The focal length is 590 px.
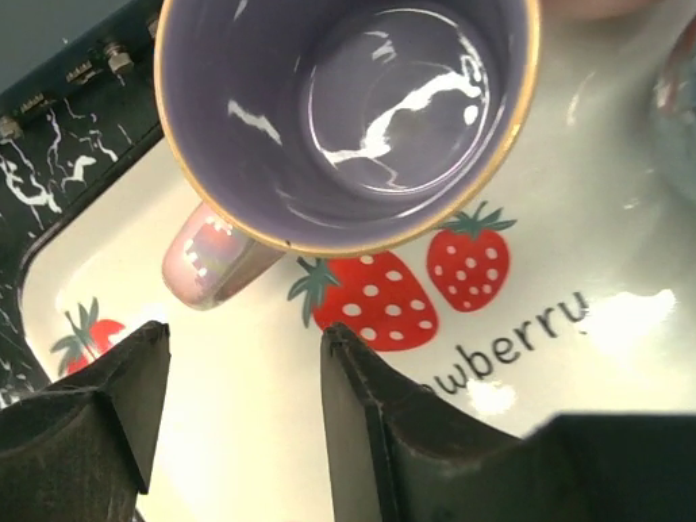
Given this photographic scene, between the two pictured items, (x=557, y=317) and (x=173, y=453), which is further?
(x=173, y=453)

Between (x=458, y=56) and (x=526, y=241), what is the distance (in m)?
0.089

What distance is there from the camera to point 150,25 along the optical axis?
9.21 inches

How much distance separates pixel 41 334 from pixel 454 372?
202mm

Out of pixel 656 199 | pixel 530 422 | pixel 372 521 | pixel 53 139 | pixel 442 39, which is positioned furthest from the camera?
pixel 53 139

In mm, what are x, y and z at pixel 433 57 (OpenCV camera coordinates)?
(25, -60, 178)

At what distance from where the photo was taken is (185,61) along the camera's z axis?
5.52 inches

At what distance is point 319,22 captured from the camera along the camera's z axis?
0.173 meters

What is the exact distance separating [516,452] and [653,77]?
21.9cm

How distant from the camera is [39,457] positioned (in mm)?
63

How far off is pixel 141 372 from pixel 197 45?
0.082m

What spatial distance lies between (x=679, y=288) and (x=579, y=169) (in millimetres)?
56

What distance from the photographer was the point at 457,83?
17.7 cm

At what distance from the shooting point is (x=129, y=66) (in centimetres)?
24.6

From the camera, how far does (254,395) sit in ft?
0.892

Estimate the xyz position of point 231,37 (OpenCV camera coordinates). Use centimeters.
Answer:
(-3.1, -5.8, 15.1)

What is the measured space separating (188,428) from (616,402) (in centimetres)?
18.9

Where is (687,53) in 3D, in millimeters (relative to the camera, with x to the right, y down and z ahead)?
(75, -46, 142)

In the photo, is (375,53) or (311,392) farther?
(311,392)

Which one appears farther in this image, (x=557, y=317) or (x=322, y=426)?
(x=322, y=426)

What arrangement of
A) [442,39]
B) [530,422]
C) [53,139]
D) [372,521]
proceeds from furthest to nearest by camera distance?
[53,139], [530,422], [442,39], [372,521]

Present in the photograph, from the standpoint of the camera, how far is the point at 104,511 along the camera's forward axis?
86 millimetres

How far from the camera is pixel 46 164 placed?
0.922 feet
